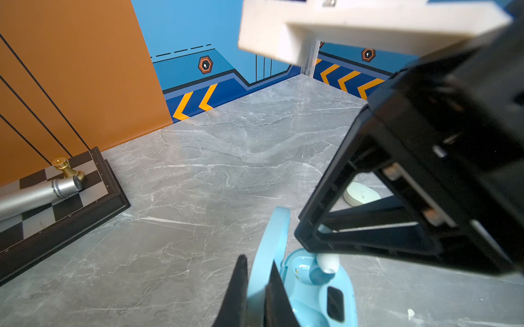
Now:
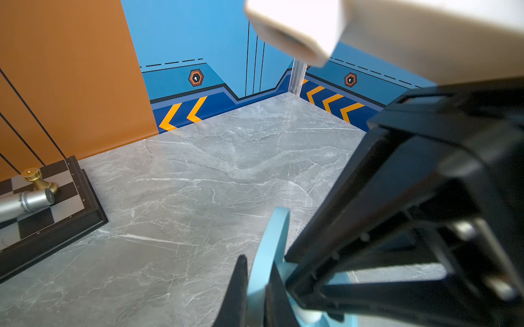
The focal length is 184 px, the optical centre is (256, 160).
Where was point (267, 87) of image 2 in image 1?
[278, 70]
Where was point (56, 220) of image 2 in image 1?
[84, 204]
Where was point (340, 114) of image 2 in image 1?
[358, 92]
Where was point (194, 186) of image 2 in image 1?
[208, 171]
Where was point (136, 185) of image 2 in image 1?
[154, 172]
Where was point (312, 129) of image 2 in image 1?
[327, 110]
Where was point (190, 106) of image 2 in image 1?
[201, 95]
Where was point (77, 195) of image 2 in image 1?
[101, 182]
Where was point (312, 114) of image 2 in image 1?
[327, 94]
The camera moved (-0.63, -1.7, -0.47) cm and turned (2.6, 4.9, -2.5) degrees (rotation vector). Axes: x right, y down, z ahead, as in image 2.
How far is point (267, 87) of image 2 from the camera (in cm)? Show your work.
Same point in image 1: (278, 70)
Lens distortion: small, but non-square pixels can throw off triangulation
Estimated depth ~ 74.0 cm
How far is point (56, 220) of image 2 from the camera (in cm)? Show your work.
Same point in image 1: (84, 204)
Lens distortion: small
Without the rotation = (84, 204) rotated by (-2.6, -4.9, 2.5) degrees = (47, 209)
Parallax in y = 209 - 220 = -11 px
Pixels from centre = 209 - 160 = 49 px
Depth = (focal length * move down - pixels from centre * move ahead) / parallax = (184 * (-1.7) - 49 * (-0.47)) / (-11) = (-312.8 - (-23.03)) / (-11) = -289.77 / (-11) = 26.3 cm
